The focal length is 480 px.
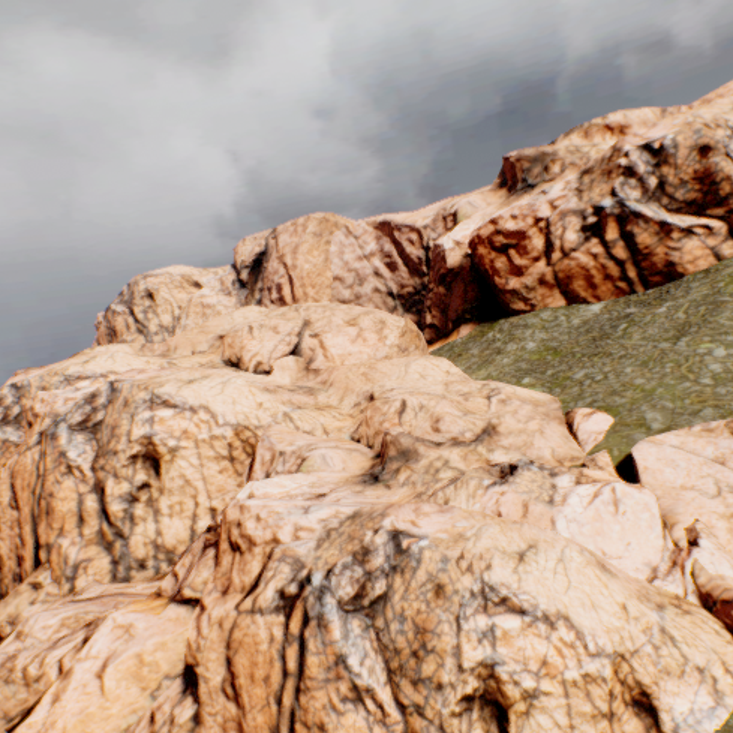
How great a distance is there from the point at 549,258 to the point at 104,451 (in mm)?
42643

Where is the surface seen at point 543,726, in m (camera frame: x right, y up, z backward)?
(4.65, -9.42, -12.09)

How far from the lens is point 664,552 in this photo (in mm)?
17137

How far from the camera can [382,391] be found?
116 feet

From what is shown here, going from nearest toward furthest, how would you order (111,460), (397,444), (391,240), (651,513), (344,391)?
(651,513) → (397,444) → (111,460) → (344,391) → (391,240)

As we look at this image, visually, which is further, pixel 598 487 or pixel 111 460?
pixel 111 460

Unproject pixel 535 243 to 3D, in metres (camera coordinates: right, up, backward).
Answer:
(18.03, 12.98, -49.85)

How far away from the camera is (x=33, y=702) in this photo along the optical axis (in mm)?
19861

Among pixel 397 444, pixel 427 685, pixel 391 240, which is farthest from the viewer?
pixel 391 240

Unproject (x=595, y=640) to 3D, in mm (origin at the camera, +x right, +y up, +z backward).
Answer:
(6439, -7683, -12877)

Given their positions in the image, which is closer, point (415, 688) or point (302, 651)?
point (415, 688)

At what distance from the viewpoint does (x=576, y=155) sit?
60.4 metres

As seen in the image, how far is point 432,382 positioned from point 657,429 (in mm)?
16316

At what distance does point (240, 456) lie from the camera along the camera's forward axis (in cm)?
3253

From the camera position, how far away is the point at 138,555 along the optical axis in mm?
30553

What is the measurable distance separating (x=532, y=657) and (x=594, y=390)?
2249 centimetres

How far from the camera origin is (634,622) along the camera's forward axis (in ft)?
44.8

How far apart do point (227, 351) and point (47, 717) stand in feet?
120

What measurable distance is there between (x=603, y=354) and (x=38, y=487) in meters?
41.5

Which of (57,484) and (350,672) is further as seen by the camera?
(57,484)

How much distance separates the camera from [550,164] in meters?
62.4

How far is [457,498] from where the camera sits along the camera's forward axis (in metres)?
19.8

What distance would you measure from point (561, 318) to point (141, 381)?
123ft
